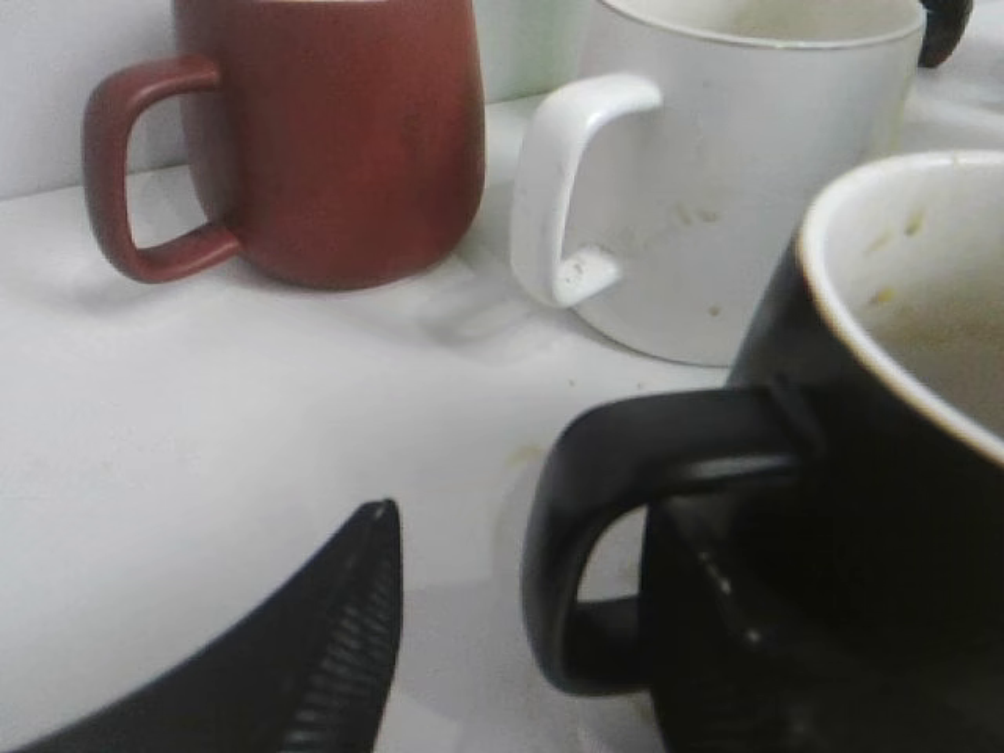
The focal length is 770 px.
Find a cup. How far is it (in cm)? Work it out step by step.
Position in the image: (336, 113)
Edges: (83, 144), (483, 144)
Span in pixels = 483 - 83 = 400 px
True span ≈ 10.7 cm
Depth = focal length · true span / span in pixels = 770 · 10.7 / 400 = 20.6 cm
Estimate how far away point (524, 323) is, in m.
0.223
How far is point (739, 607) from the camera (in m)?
0.086
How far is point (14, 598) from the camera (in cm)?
15.0
